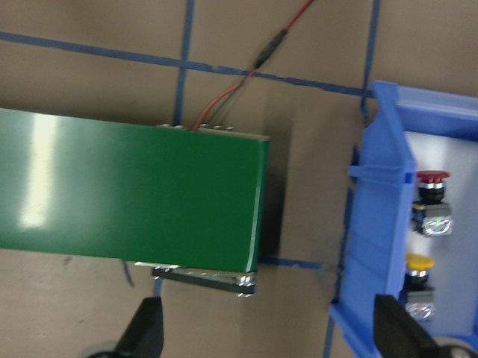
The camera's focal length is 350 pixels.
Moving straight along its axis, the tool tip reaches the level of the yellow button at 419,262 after 0.253 m.
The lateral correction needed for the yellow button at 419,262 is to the right.
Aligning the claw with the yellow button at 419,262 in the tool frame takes 0.203 m right and 0.072 m down.
